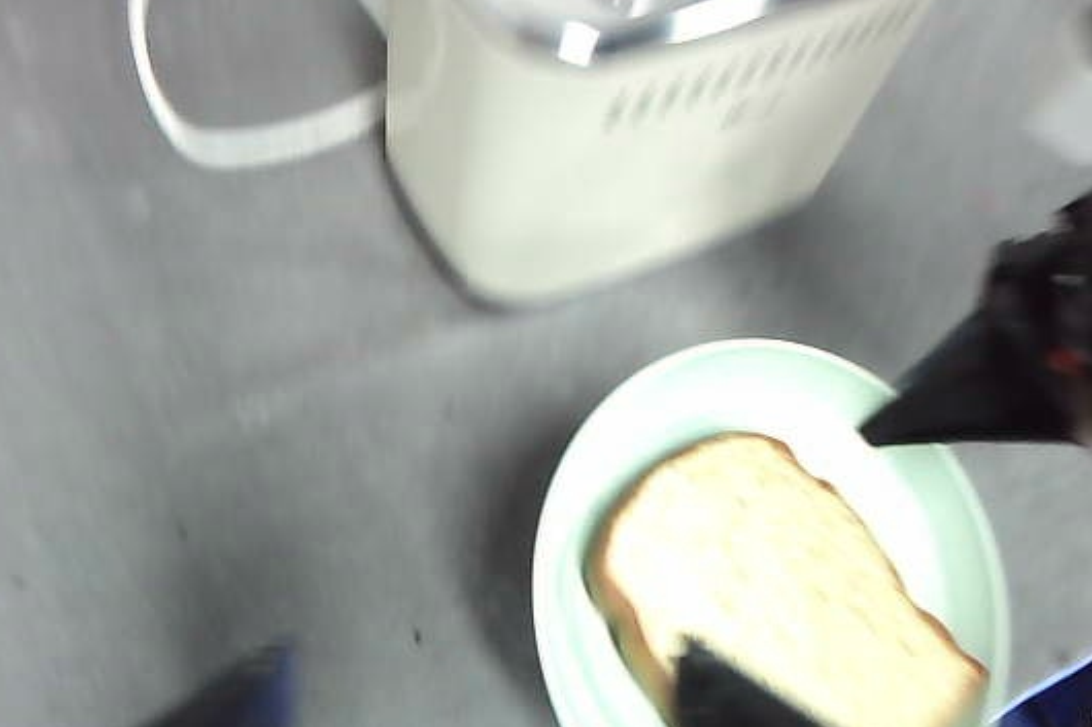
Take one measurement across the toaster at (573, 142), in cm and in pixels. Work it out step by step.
Real span ~ 24.2 cm
Endpoints: (386, 142), (843, 142)
Span in the image = 843 - 386 = 457 px
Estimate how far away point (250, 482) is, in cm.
46.2
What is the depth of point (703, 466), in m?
0.355
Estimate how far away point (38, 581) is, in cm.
43.0
